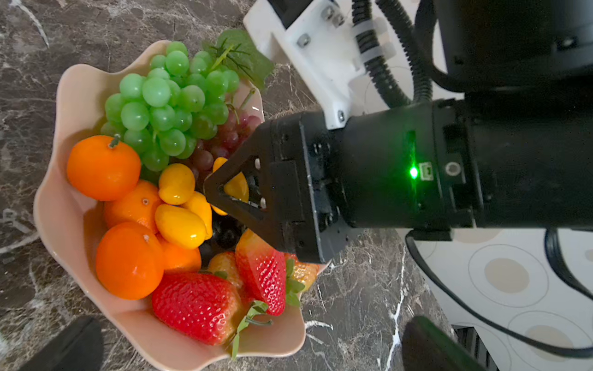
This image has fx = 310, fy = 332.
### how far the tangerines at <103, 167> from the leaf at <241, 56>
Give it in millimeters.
161

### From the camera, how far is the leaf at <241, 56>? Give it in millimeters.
277

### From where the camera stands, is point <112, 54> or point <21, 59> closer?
point <21, 59>

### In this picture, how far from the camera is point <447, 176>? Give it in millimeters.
135

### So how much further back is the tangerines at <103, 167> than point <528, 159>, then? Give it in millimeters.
51

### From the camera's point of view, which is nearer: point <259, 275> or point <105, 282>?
point <105, 282>

